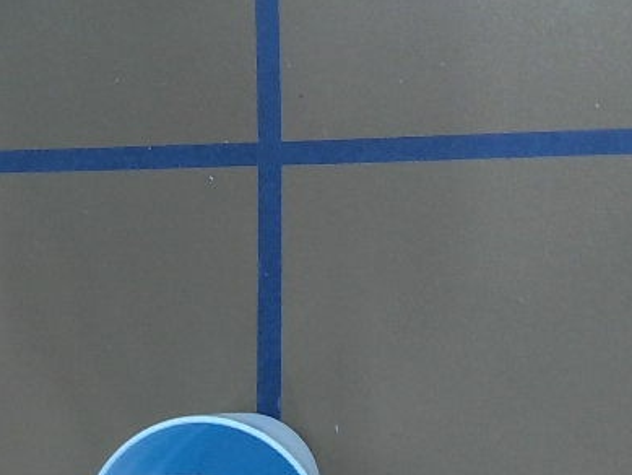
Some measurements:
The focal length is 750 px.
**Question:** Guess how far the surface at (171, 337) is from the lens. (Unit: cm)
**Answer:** 30.9 cm

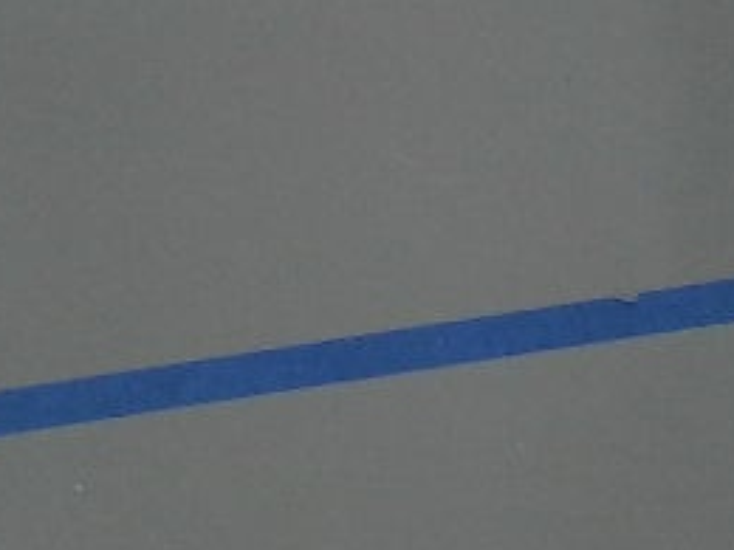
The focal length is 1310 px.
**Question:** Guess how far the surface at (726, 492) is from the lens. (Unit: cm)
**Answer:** 29.7 cm

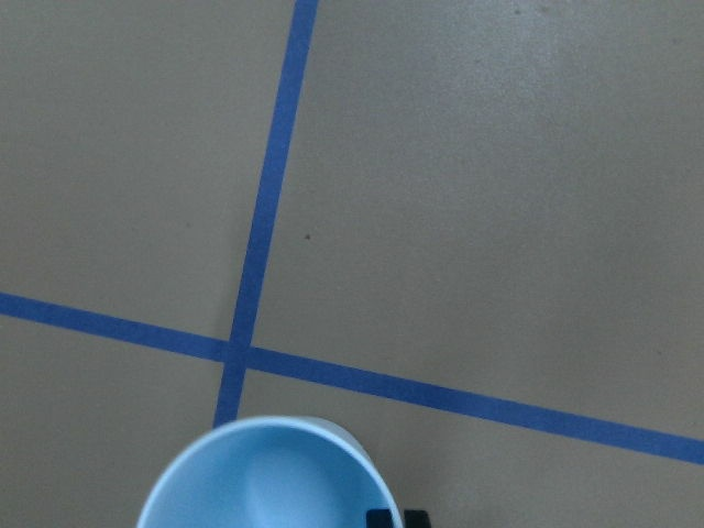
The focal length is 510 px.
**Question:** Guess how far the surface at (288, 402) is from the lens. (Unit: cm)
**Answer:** 22.5 cm

